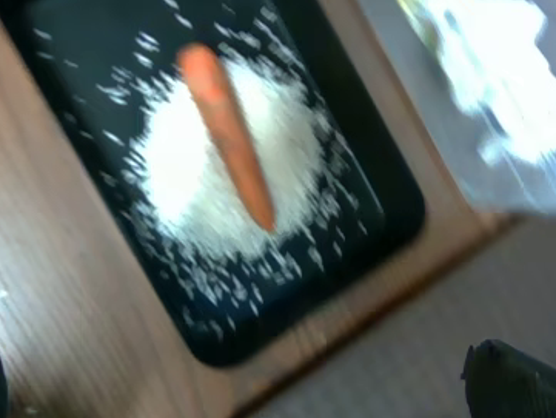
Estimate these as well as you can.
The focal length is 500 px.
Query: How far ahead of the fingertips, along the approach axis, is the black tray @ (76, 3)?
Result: 27.4 centimetres from the fingertips.
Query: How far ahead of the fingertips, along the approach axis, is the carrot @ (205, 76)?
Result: 24.6 centimetres from the fingertips.
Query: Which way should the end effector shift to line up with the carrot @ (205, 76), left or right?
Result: Looks like left.
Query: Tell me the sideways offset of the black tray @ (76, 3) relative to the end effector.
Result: Around 10.1 centimetres to the left.
